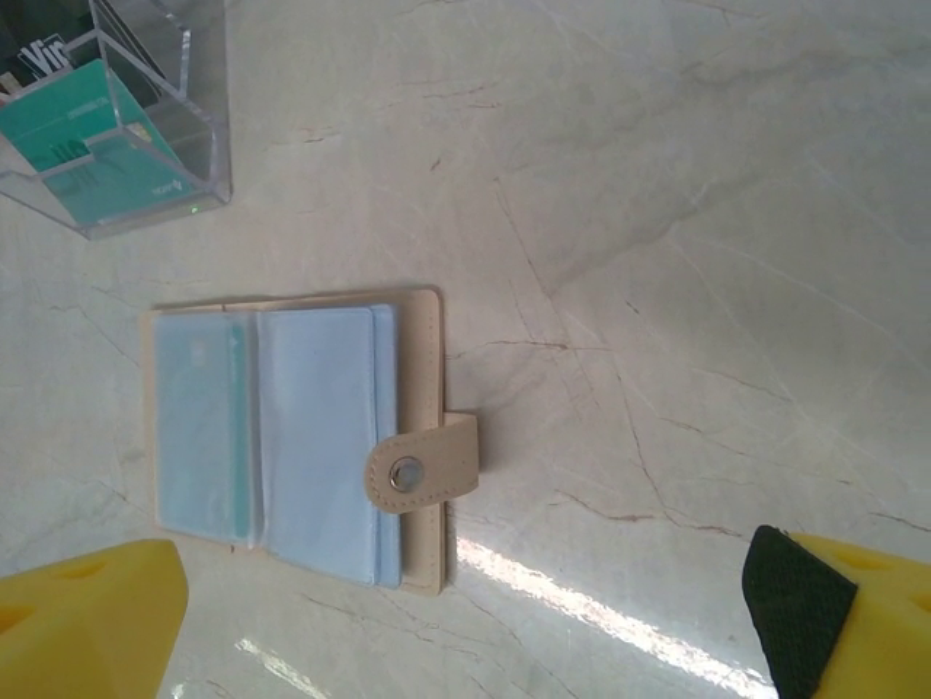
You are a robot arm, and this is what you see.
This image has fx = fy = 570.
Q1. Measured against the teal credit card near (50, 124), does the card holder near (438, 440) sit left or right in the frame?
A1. Right

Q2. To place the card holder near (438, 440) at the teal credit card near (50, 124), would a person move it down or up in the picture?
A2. Up

